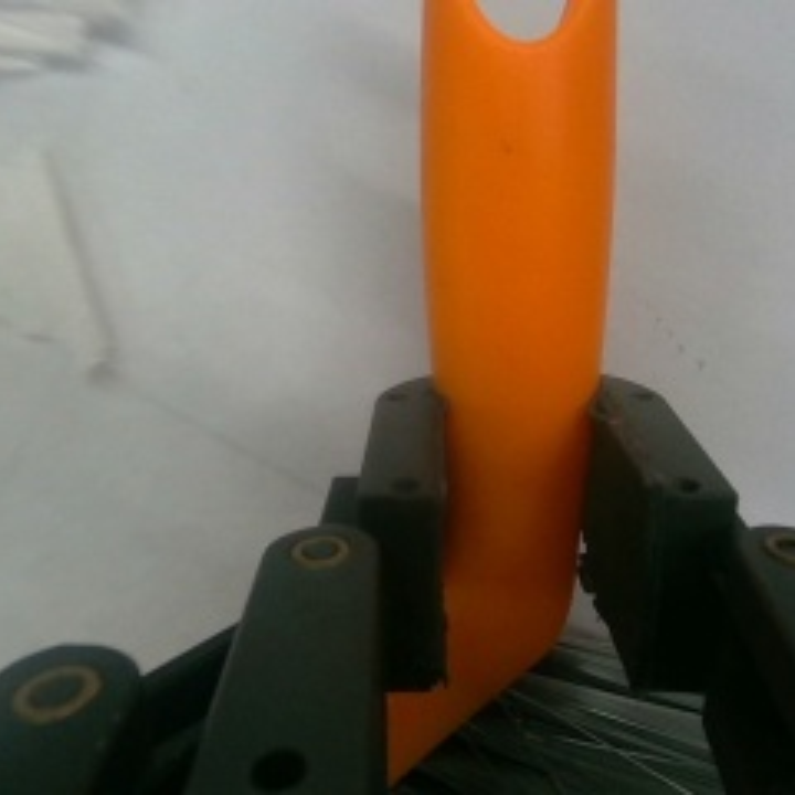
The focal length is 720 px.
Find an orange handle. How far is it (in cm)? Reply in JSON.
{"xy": [515, 94], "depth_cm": 7.9}
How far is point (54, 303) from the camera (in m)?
0.149
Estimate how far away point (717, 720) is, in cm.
7.6
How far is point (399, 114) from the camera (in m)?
0.145
